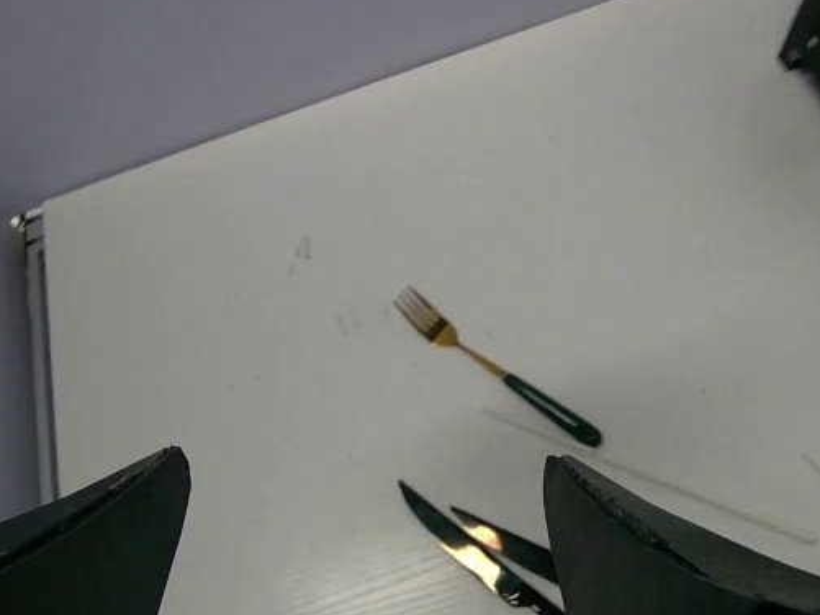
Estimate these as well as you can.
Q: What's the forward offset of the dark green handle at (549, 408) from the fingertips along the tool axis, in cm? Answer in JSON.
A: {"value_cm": 20.8}
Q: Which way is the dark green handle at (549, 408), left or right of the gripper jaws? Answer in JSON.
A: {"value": "right"}
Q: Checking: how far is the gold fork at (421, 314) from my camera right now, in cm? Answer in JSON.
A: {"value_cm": 52.3}
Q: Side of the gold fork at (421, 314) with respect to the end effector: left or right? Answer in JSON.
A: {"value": "right"}
